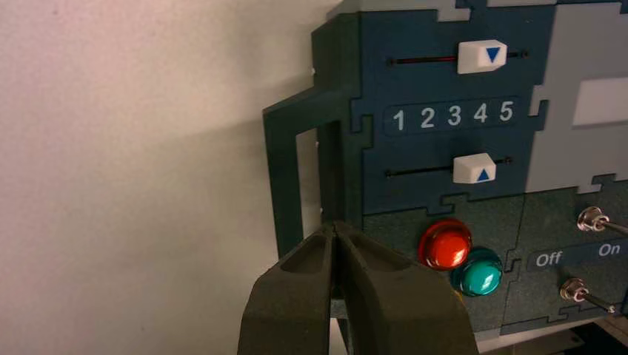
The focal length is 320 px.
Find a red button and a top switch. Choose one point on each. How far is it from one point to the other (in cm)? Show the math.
Red button: at (445, 242), depth ~ 18.0 cm
Top switch: at (592, 220), depth ~ 19.7 cm
Offset in the image plane ~ 10.0 cm
Depth offset = 19.7 - 18.0 = 1.7 cm
Straight-line distance = sqrt(offset in the image plane**2 + depth offset**2) = sqrt(10.0**2 + 1.7**2) = 10.1 cm
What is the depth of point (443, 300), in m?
0.07
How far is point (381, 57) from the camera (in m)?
0.15
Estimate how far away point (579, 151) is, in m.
0.19
